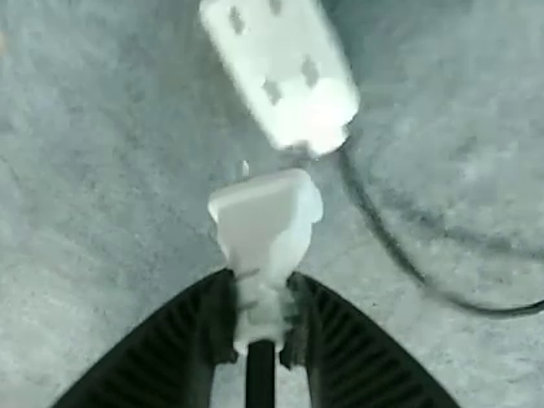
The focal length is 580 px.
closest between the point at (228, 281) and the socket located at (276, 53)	the point at (228, 281)
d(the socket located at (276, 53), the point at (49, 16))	69 millimetres
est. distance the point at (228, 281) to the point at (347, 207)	82 millimetres
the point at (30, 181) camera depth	191 millimetres
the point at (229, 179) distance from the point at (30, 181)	63 millimetres
